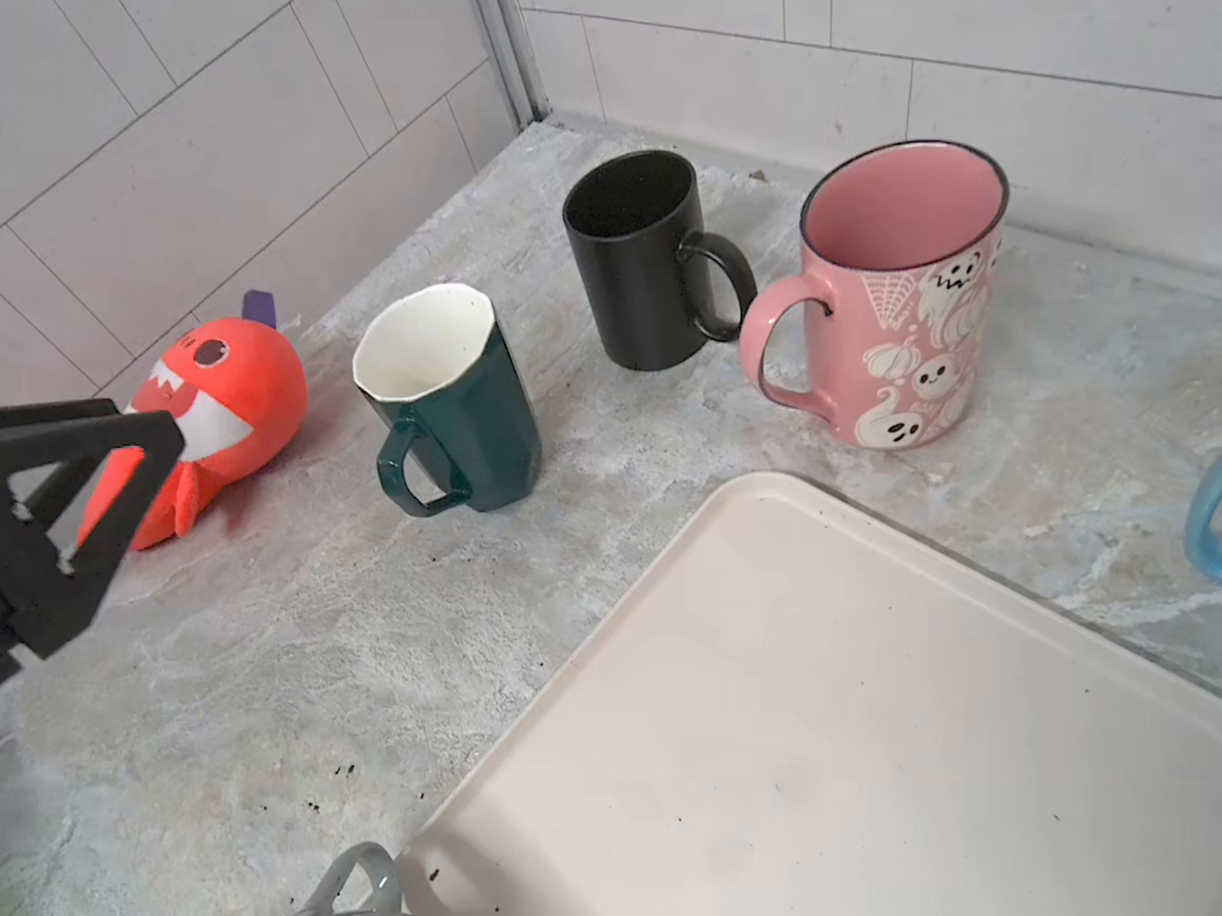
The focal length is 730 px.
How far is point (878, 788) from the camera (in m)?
0.328
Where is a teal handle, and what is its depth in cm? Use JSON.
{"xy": [407, 430], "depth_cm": 39.4}
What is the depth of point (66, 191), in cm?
55.6
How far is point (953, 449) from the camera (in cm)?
40.8
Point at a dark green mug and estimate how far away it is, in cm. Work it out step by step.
Location: (479, 466)
Endpoints: (385, 422), (520, 379)
Size in pixels = √((520 - 385)² + (422 - 379)²) = 142 px
Real size ≈ 7.8 cm
Distance from the camera = focal length × real size / size in pixels = 730 × 7.8 / 142 = 40.1 cm
